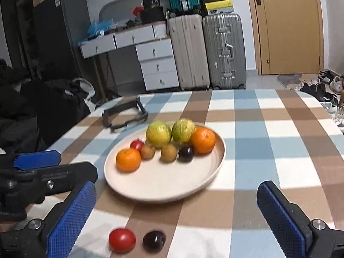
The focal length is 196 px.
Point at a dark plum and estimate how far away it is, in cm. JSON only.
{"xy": [154, 240], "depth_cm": 18.1}
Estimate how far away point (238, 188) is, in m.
0.25
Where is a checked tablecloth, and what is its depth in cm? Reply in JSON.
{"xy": [273, 132], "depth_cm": 35.1}
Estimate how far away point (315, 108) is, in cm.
40.0
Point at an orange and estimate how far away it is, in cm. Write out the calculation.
Pixel: (203, 140)
Opposite edges: (191, 135), (213, 148)
Apparent size = sqrt((213 - 191)^2 + (148 - 135)^2) = 26 px
True size: about 4.2 cm
Depth = focal length * true size / apparent size = 196 * 4.2 / 26 = 31.7 cm
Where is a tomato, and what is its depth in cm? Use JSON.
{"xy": [122, 240], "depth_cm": 17.9}
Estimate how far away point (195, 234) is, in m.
0.20
